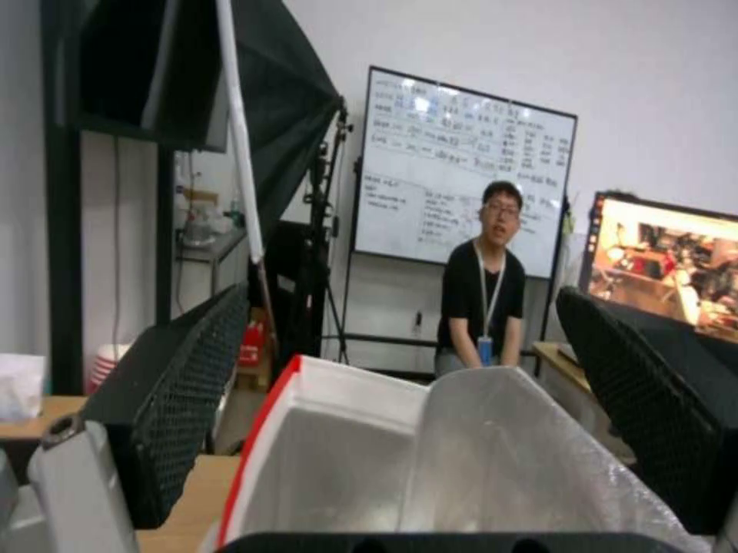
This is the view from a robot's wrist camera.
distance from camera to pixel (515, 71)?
Around 261.9 cm.

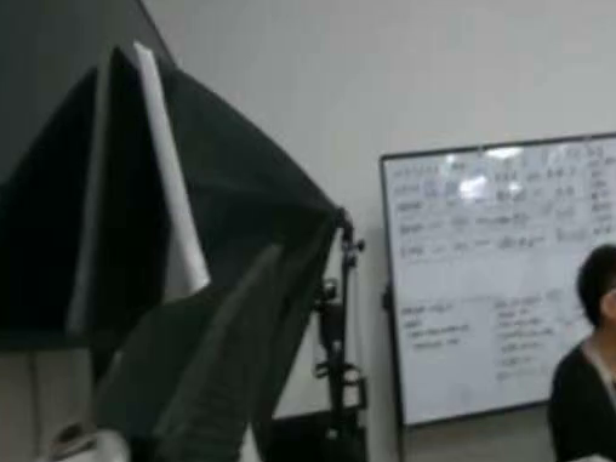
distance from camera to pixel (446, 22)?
Around 279.8 cm.

